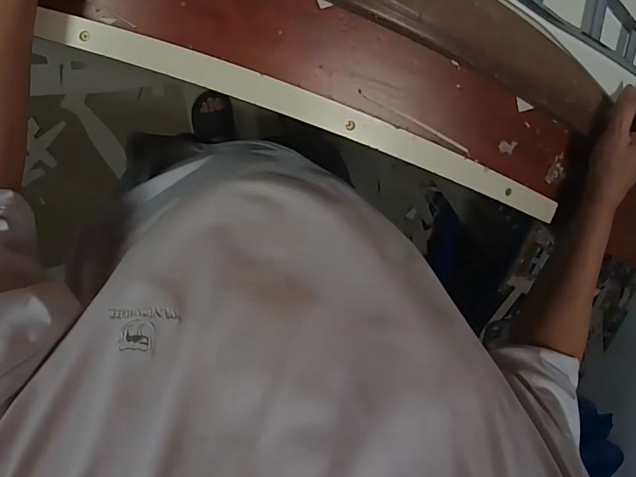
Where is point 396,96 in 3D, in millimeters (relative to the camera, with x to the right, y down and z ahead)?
(71, -119, 372)

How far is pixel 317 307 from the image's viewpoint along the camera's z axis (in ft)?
0.795

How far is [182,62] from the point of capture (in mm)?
305

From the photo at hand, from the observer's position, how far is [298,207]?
330 mm

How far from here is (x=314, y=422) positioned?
179 millimetres

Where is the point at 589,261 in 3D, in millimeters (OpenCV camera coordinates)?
(283, 30, 405)

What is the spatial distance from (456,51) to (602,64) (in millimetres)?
180

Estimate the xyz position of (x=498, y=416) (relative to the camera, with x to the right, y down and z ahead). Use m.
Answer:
(0.105, 0.100, 0.226)

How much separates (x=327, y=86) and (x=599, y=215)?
306 mm

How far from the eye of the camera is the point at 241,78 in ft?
1.052

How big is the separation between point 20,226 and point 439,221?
1394 mm

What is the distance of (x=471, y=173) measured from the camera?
0.391m

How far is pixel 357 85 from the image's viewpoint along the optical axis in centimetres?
35.9

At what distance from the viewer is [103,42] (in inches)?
11.15

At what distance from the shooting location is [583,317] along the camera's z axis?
40.3 cm
